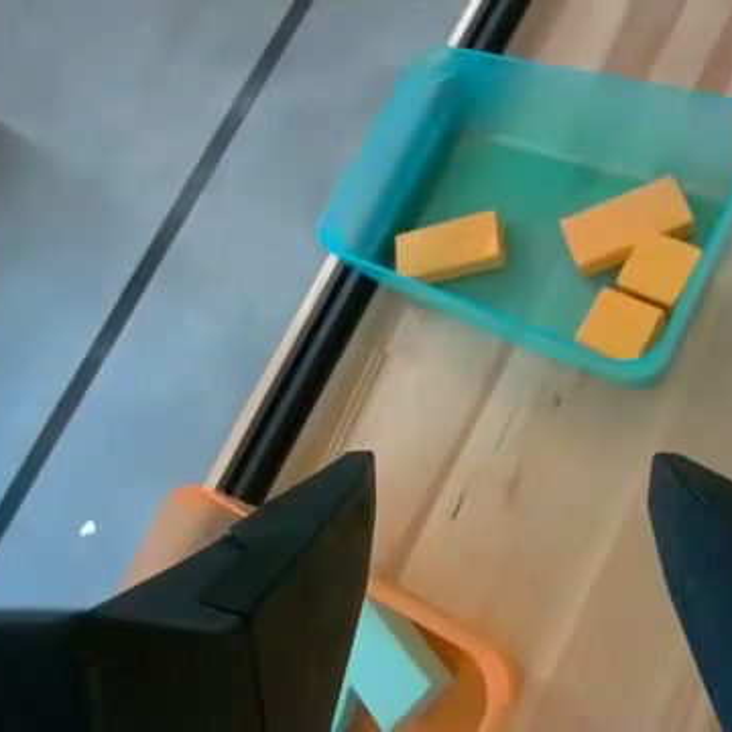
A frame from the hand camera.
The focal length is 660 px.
Q: how far are the fingertips from the teal block at (395, 678)?
Approx. 21.2 centimetres.
From fingertips to the orange bin at (440, 661), what's the distance?
Approx. 22.7 centimetres.
